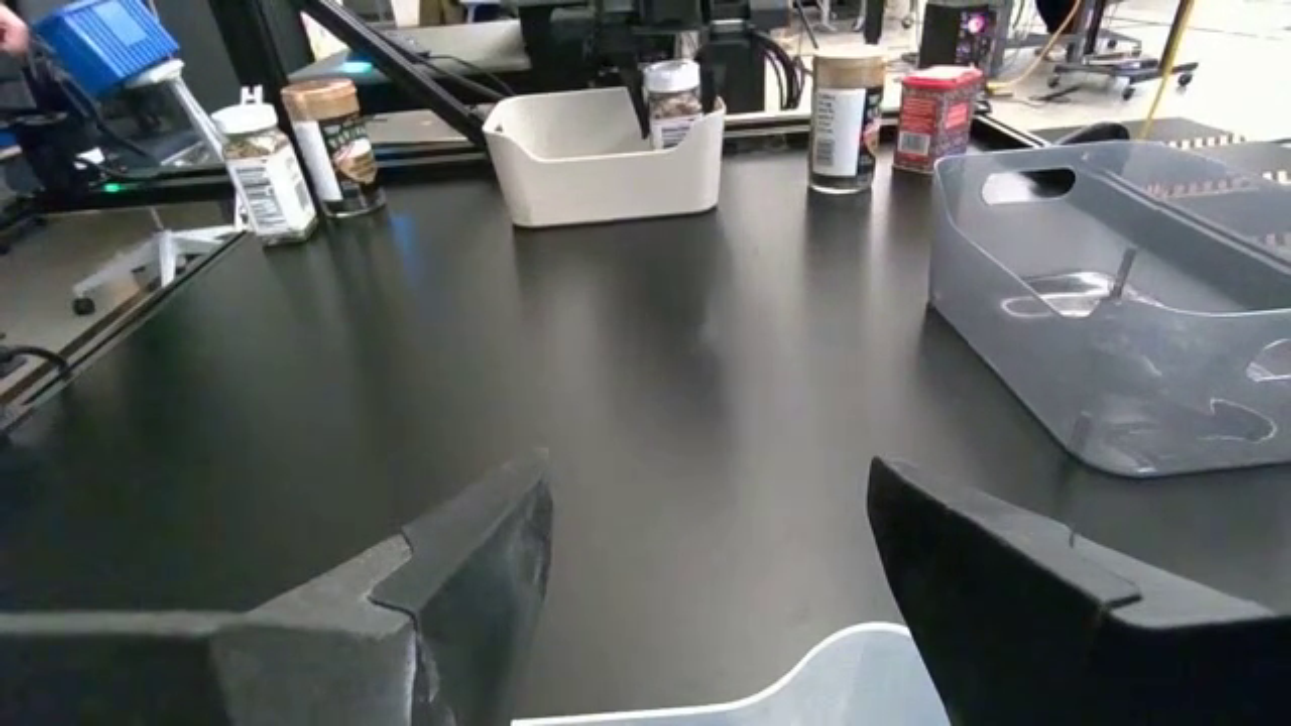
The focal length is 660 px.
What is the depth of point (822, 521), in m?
0.262
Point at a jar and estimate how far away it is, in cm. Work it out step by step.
Position in the image: (674, 101)
Endpoints: (648, 106), (700, 101)
Span in pixels = √((700 - 648)² + (106 - 101)²) = 52 px
True span ≈ 4.2 cm
Depth = focal length × true span / span in pixels = 660 × 4.2 / 52 = 53.3 cm
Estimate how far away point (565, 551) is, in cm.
25.9
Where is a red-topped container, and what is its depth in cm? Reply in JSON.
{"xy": [939, 89], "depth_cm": 58.0}
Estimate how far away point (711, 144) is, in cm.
53.5
